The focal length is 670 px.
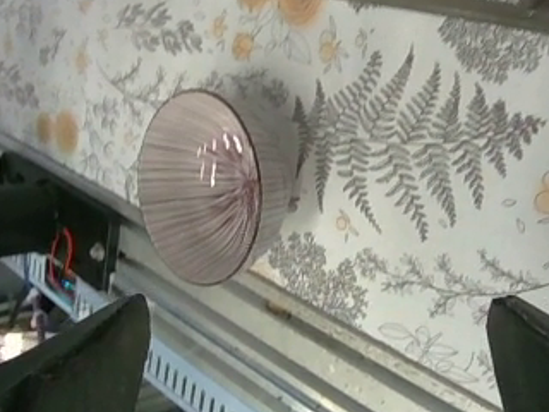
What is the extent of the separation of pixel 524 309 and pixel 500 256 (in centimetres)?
22.1

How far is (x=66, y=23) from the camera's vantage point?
23.25 inches

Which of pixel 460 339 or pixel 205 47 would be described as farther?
pixel 205 47

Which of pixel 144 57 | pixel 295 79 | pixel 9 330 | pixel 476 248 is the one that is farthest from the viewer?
pixel 9 330

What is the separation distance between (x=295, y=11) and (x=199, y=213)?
14.2 centimetres

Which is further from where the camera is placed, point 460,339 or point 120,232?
point 120,232

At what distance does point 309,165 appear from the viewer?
0.409m

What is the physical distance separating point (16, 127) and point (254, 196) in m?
0.353

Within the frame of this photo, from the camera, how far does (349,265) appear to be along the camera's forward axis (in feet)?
1.296

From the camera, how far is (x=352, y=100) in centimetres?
38.1

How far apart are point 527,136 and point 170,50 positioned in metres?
0.278

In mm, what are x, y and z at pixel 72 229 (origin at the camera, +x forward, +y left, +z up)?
(596, 174, -20)

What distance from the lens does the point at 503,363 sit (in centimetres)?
13.1

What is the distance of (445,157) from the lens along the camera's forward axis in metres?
0.342

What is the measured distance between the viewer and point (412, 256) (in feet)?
1.190

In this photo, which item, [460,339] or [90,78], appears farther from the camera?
[90,78]

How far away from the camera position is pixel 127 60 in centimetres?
53.0

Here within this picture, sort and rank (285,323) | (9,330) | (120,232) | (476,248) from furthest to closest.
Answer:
1. (9,330)
2. (120,232)
3. (285,323)
4. (476,248)

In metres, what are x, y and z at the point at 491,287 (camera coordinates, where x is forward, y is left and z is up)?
(0.332, -0.109, -0.041)

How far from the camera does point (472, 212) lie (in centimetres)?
33.4

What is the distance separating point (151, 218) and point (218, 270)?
6.2cm

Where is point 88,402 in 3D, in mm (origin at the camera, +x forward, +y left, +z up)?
(110, 30, -31)

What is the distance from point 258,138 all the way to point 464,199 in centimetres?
11.3
